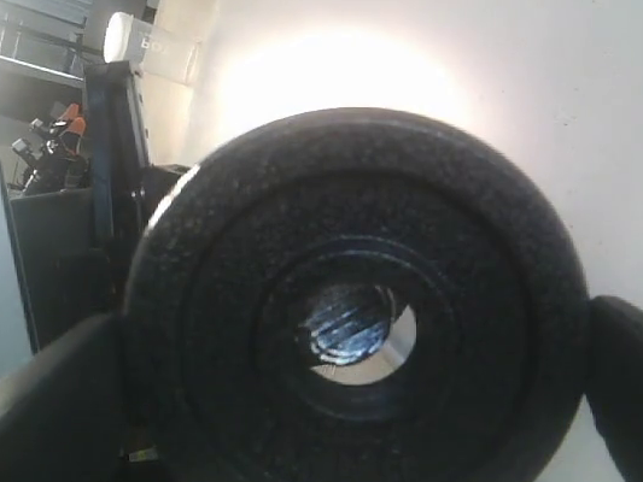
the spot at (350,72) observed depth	42.0 centimeters
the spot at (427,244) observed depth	9.8 centimeters
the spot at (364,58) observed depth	40.2 centimeters
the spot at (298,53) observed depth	53.8 centimeters
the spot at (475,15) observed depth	28.9 centimeters
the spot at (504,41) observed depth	26.1 centimeters
